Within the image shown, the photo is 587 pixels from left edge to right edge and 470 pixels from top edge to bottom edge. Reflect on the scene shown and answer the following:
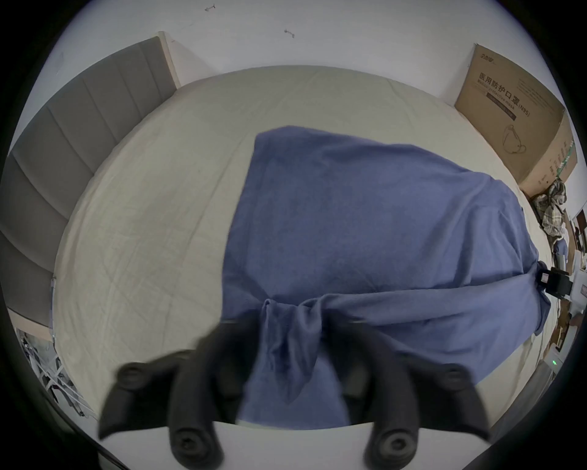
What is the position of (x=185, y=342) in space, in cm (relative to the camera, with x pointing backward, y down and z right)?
(-11.3, 9.4, -9.5)

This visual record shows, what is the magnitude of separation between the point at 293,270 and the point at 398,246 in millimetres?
116

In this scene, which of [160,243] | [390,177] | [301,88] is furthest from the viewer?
[301,88]

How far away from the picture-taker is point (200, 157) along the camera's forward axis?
0.212 metres

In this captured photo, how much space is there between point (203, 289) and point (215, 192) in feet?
0.349

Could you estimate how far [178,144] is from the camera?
23.6cm

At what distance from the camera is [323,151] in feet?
0.646

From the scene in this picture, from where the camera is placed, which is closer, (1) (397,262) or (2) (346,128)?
(1) (397,262)

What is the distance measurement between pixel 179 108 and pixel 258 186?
46.1 cm

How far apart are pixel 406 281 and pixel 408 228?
64mm

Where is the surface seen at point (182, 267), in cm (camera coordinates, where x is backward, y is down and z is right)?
(-14.3, 3.1, -10.7)

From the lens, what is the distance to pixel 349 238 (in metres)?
0.151

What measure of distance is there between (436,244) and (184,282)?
0.912 ft

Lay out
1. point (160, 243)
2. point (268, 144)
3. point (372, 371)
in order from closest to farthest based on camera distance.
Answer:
point (372, 371) < point (160, 243) < point (268, 144)

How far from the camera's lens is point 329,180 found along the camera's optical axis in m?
0.181

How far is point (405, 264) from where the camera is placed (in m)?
0.158

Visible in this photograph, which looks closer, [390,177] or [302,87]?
[390,177]

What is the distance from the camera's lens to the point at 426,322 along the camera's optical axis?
132mm

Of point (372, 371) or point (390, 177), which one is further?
point (390, 177)

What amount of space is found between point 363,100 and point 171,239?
45.6 cm

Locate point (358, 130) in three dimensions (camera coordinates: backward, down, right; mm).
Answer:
(-234, -168, 104)

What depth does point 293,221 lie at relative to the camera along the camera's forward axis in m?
0.160

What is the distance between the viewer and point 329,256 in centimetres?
14.4
